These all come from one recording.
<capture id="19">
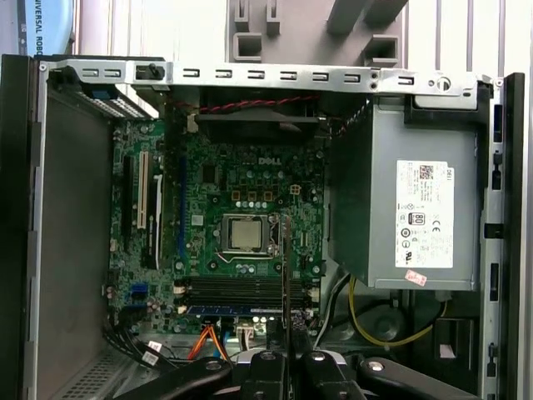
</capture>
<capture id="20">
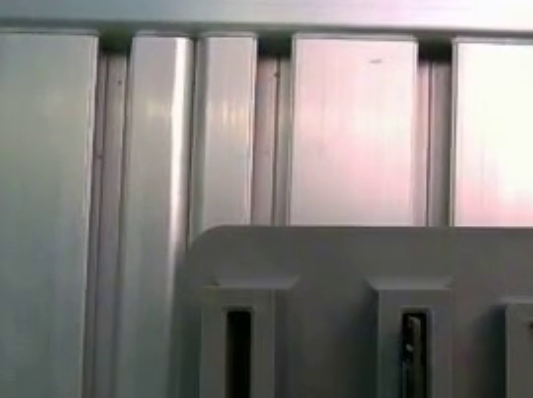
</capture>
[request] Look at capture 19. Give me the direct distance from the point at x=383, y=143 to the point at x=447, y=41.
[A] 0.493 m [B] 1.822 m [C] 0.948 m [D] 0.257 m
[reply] D
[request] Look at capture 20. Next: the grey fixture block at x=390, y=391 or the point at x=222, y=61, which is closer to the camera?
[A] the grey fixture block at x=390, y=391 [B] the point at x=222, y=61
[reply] A
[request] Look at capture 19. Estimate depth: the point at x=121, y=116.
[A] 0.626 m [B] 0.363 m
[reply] B
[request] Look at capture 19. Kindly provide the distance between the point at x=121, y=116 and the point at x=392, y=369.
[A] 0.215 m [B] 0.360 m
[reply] B
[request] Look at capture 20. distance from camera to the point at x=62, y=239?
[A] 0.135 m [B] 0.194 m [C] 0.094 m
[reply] B
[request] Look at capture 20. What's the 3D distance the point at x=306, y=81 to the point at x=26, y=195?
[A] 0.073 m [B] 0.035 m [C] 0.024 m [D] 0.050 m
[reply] A
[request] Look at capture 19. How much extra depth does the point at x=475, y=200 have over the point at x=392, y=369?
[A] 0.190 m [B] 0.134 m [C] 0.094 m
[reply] B
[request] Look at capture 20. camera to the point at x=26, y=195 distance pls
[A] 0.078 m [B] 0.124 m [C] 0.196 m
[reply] C
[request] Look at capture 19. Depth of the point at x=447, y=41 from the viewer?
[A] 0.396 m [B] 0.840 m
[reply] A
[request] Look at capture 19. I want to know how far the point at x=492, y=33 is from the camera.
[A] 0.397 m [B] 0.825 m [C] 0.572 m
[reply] A
